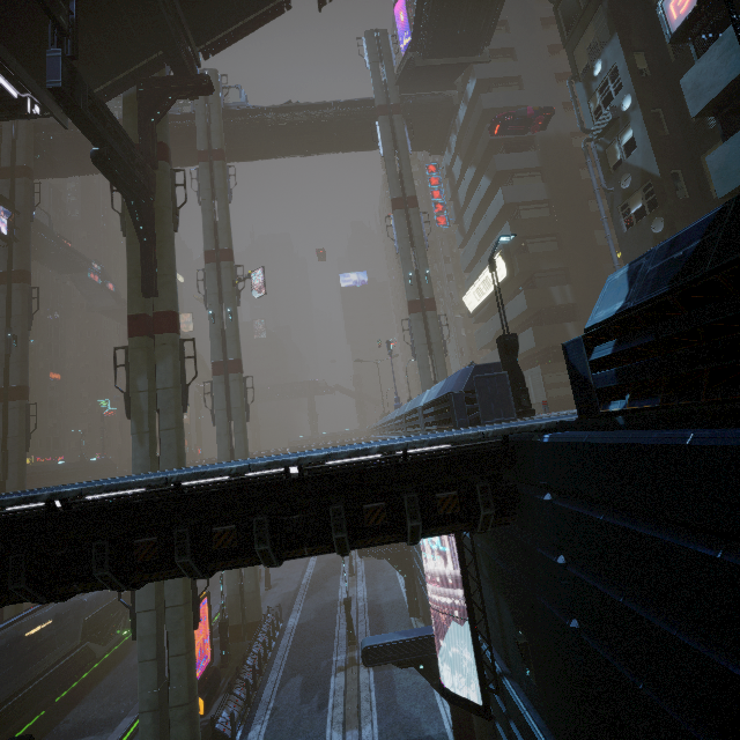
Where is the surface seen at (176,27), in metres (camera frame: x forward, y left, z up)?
(17.72, 9.27, 16.42)

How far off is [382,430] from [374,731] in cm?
2801

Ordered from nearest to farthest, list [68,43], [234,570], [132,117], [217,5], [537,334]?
[68,43]
[217,5]
[132,117]
[234,570]
[537,334]

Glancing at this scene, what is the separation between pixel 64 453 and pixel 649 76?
81.8m

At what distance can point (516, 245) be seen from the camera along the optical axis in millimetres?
31203

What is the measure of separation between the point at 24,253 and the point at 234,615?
3111 cm

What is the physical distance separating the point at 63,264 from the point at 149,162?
4648 cm

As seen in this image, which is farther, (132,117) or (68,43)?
(132,117)

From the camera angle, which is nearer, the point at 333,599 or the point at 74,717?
the point at 74,717

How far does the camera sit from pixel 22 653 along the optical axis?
1958 cm

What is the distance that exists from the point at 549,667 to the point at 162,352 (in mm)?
17441

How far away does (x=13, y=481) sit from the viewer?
2558 centimetres

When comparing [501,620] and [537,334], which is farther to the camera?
[537,334]

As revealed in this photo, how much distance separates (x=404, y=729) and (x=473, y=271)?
3547 centimetres

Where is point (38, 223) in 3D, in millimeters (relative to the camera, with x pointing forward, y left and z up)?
(44969, 40261, 17777)

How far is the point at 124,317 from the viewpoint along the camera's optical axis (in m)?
64.8

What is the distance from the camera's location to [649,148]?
15.8m

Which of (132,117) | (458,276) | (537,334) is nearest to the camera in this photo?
(132,117)

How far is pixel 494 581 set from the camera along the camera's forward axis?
8.91 meters

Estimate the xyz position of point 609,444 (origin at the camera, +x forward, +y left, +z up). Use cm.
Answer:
(427, -277, -86)

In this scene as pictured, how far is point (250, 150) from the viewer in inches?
1436

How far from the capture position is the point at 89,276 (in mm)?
52281

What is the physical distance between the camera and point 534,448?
6.12 m
